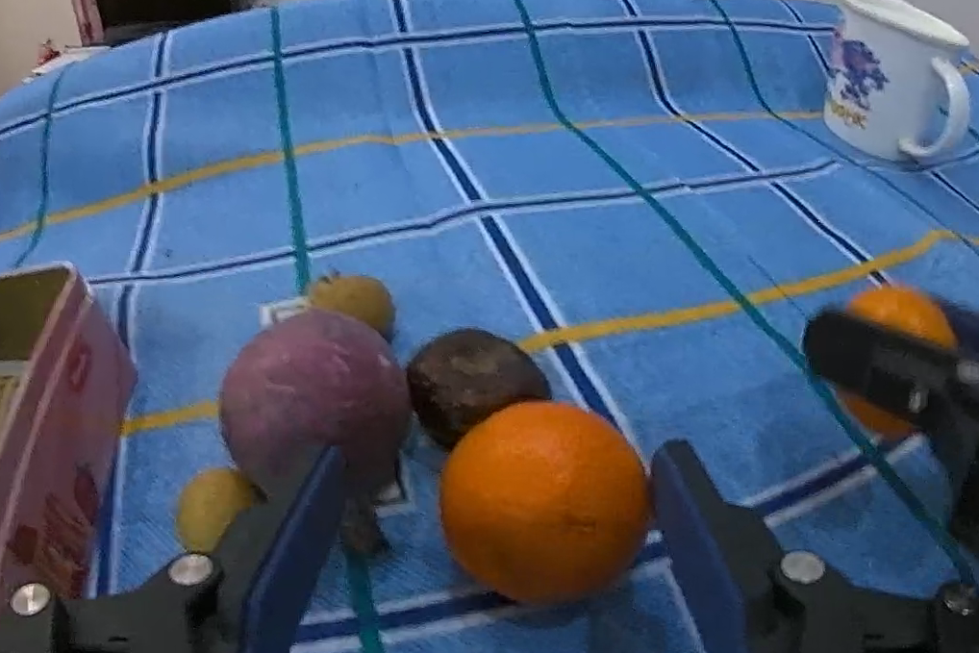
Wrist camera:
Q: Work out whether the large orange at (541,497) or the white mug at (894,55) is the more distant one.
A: the white mug
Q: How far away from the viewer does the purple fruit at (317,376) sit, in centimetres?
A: roughly 12.5 centimetres
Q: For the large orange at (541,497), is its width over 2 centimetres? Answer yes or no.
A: yes
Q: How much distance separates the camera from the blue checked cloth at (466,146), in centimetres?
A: roughly 29.7 centimetres
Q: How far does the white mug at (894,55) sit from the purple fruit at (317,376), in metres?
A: roughly 0.360 metres
